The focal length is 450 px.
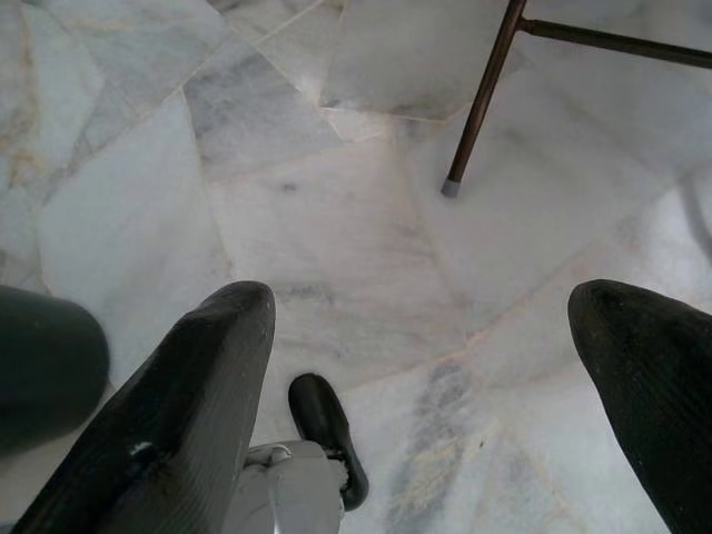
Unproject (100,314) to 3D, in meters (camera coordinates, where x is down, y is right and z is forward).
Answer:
(0.086, -0.391, 0.701)

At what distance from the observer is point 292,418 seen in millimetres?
639

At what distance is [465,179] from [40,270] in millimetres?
684

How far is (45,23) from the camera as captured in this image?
794mm

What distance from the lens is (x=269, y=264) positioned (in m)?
0.68

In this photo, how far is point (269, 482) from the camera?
0.967ft

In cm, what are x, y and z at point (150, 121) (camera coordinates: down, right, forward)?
(-22.4, -33.0, 73.9)

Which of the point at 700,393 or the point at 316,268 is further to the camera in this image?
the point at 316,268

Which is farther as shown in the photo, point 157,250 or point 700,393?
point 157,250

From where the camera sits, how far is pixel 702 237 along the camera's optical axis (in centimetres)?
62.9

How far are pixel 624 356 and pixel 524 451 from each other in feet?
2.00

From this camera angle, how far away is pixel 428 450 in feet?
2.02

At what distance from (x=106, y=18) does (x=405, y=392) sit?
0.79 m

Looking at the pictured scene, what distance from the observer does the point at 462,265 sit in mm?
650

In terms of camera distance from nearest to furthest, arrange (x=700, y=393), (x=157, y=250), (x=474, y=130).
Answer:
(x=700, y=393)
(x=474, y=130)
(x=157, y=250)

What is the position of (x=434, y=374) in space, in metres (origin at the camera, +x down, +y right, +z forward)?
(0.162, 0.115, 0.632)

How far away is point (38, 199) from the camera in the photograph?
2.446 ft

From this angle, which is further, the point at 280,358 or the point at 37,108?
the point at 37,108

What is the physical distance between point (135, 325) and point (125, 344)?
0.03 metres

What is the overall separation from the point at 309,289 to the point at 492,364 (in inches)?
11.02

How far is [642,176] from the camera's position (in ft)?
2.12

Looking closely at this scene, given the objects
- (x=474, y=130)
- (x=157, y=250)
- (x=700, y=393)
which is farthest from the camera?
(x=157, y=250)

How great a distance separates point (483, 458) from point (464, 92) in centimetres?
53.0
